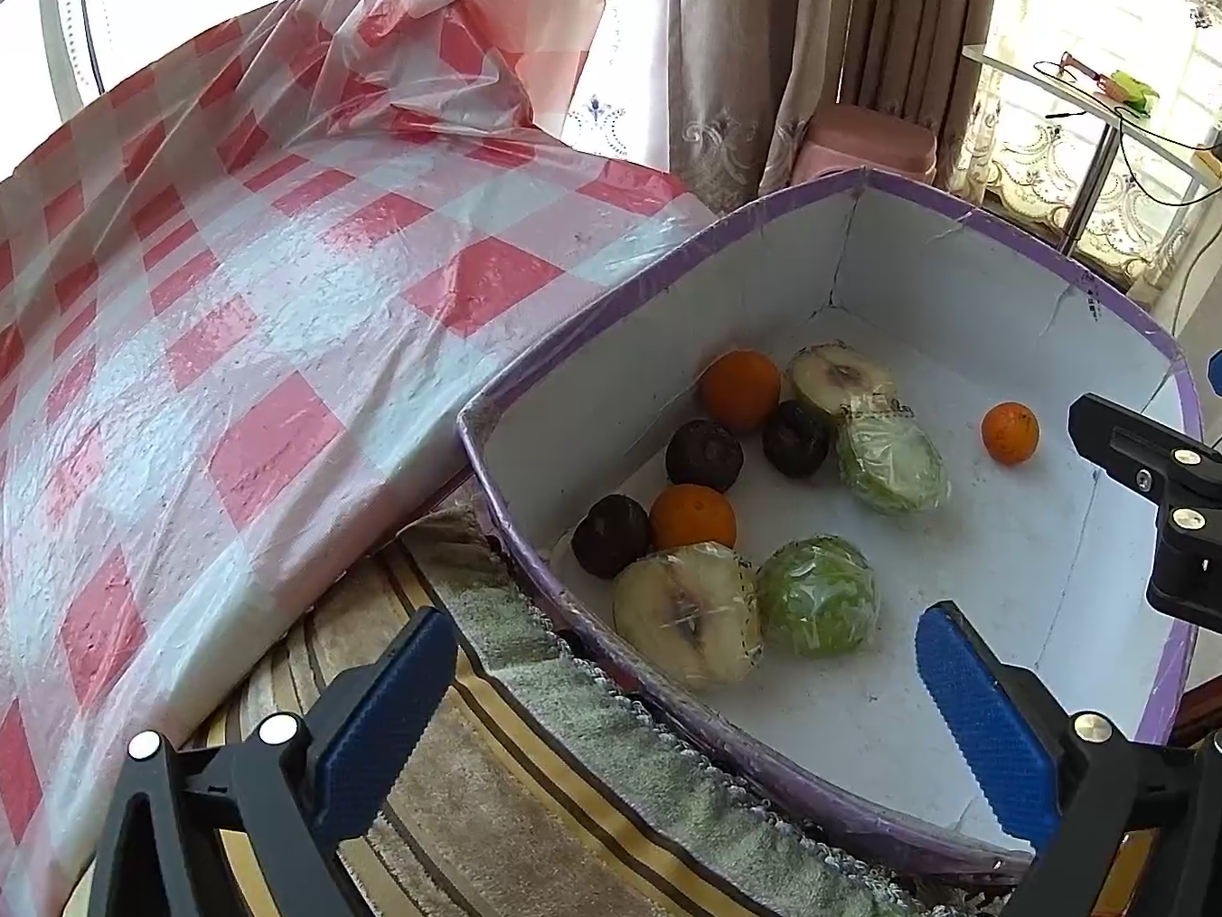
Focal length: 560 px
The orange near x=741, y=383 — how wide is it in reality, in mm? Leave out the unit.
41
Depth of the pink stool near x=842, y=138 from the viewer, in mm? Leave out the unit.
953
From the camera, how far is the red-checked cloth near x=239, y=297, in mm? Leave out the unit.
222
